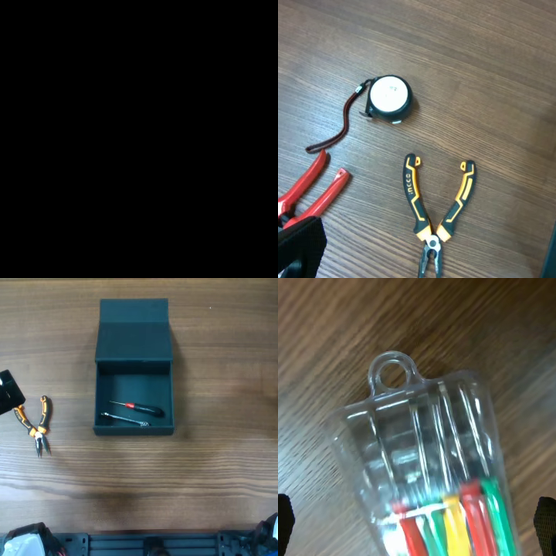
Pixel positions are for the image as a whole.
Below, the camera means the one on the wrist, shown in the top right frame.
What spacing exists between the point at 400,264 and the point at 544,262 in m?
0.183

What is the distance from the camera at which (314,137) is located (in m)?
0.328

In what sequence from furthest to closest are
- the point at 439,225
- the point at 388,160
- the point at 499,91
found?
1. the point at 499,91
2. the point at 388,160
3. the point at 439,225

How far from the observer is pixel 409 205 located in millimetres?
299

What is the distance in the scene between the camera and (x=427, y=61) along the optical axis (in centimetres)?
35.6

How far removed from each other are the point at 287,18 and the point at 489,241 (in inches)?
15.77

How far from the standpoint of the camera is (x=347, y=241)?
0.998 feet

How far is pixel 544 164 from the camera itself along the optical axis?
332mm

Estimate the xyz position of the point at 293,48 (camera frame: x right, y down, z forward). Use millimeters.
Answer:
(-164, -121, 351)

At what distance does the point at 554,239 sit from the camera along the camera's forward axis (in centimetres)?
30.9

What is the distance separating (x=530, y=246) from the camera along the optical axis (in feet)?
1.013

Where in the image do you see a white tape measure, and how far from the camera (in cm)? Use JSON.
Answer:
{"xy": [388, 96], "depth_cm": 30.4}

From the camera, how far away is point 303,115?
33.3 centimetres

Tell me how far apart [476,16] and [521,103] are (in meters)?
0.150

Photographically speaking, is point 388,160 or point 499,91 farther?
point 499,91

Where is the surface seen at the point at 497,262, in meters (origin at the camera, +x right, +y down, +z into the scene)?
(0.101, 0.155, 0.304)

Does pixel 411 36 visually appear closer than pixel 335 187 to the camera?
No

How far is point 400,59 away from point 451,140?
13.4cm
